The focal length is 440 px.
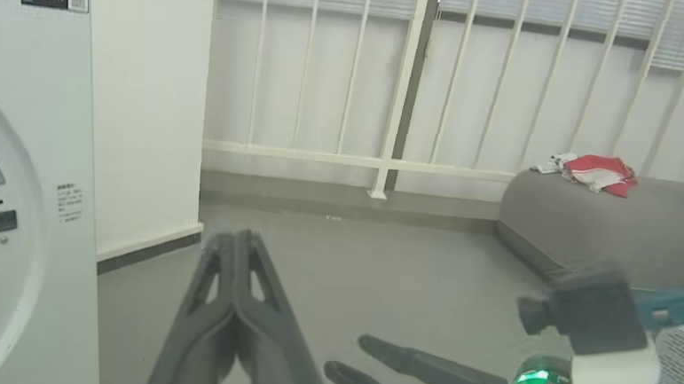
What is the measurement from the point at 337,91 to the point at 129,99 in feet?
3.088

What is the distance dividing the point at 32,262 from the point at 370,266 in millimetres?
1164

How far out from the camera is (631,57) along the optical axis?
6.079 ft

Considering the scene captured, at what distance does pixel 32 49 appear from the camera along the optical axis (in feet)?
1.222

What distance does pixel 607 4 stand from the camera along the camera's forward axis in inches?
69.67

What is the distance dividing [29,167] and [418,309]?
1.115m

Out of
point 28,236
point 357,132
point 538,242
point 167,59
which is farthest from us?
point 357,132

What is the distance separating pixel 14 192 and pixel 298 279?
0.984 metres

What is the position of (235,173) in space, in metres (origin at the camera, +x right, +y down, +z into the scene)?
(-0.487, -0.087, 1.956)

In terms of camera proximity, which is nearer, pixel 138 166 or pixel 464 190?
pixel 138 166

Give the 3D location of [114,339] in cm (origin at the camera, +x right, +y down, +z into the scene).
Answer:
(-51.4, 33.7, 90.4)

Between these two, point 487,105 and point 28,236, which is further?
point 487,105

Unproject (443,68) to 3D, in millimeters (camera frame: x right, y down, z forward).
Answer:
(379, -475, 1812)

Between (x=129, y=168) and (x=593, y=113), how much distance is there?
177.4 cm

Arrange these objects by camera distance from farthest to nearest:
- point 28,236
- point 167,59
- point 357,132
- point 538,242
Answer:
point 357,132 → point 538,242 → point 167,59 → point 28,236

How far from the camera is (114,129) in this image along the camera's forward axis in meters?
1.058

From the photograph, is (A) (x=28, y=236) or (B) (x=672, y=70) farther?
(B) (x=672, y=70)

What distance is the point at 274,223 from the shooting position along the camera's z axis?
5.529 ft

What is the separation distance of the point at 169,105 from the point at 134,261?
481mm

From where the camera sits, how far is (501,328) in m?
1.288

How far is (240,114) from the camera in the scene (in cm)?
185.3

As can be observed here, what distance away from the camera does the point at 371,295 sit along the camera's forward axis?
52.07 inches

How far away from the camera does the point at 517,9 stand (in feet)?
5.748
